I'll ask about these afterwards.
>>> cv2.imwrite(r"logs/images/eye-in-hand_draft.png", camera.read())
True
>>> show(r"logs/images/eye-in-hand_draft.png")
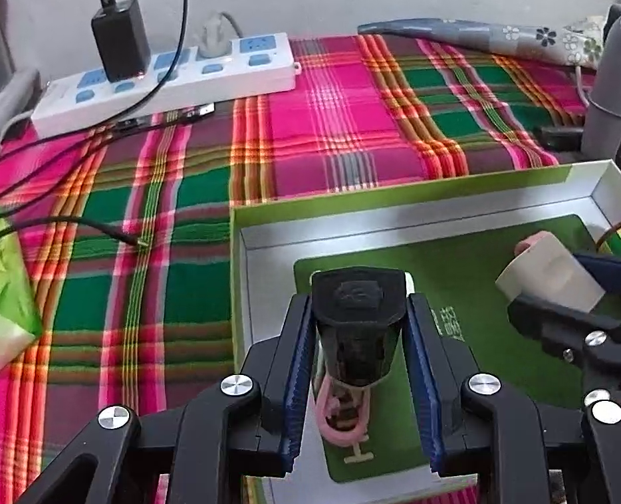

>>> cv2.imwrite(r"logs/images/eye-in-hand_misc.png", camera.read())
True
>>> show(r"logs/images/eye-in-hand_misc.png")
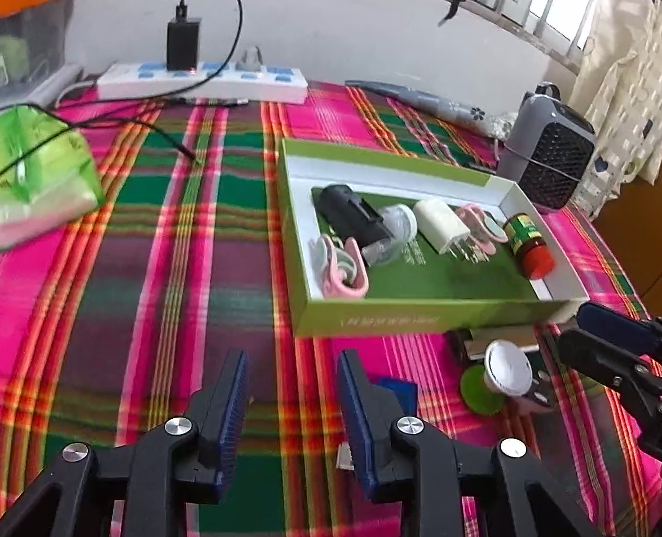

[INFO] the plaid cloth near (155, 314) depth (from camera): 16.6 cm
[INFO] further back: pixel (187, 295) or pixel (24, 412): Pixel (187, 295)
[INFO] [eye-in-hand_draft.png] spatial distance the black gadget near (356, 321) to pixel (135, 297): 15.1 cm
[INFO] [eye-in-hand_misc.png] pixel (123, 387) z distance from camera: 13.6 cm
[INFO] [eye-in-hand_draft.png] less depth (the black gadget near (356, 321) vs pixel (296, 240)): The black gadget near (356, 321)
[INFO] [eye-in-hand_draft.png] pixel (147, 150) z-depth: 29.2 cm
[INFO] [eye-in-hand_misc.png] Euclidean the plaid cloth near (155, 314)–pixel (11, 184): 13.0 cm
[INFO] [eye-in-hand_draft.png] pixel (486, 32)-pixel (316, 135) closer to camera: Pixel (316, 135)
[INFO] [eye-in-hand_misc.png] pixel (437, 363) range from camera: 19.3 cm
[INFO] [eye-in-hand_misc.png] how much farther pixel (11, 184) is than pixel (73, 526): 10.4 cm
